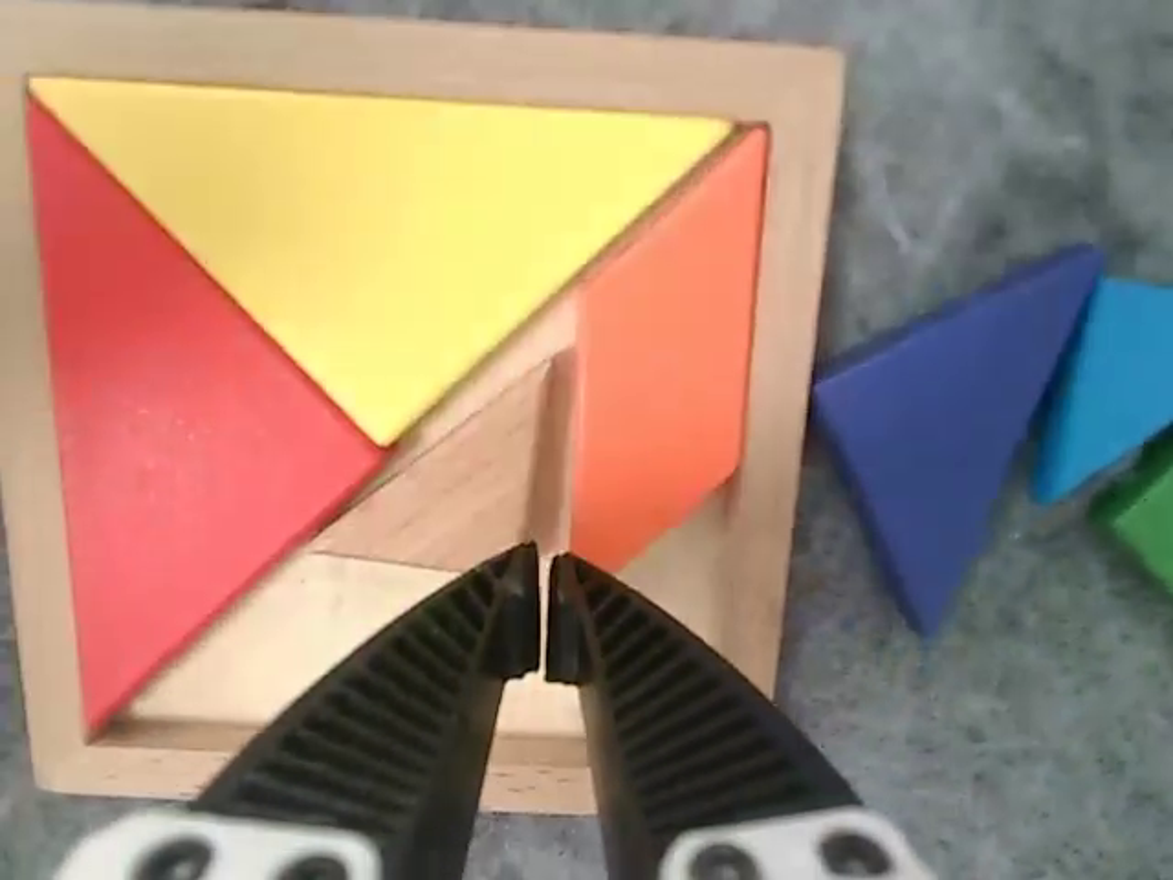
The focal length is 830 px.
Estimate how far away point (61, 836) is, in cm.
15.2
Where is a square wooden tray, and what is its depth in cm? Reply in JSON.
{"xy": [803, 330], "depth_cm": 12.4}
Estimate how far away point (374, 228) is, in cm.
12.1
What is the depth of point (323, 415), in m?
0.13
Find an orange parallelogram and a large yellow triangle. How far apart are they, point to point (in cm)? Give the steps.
Orange parallelogram: at (664, 358), depth ≈ 12.5 cm
Large yellow triangle: at (396, 230), depth ≈ 12.1 cm
Gap across the image ≈ 4.3 cm
Depth gap = 12.5 − 12.1 = 0.4 cm
Total distance = √(gap across the image² + depth gap²) = √(4.3² + 0.4²) = 4.3 cm
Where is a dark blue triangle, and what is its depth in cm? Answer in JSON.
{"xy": [935, 440], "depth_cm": 12.7}
